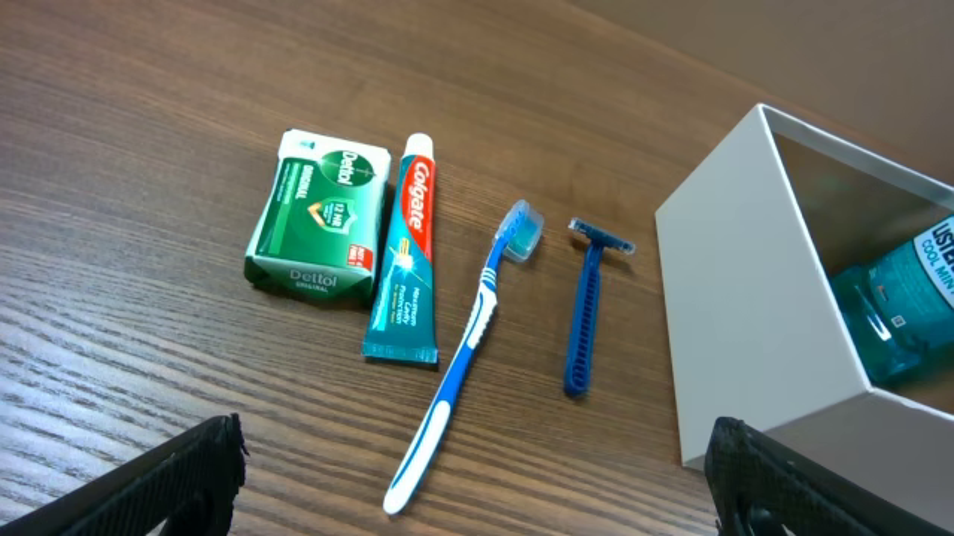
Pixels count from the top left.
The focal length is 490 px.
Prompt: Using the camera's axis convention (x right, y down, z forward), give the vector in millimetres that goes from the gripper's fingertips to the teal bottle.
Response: (264, -19, 211)

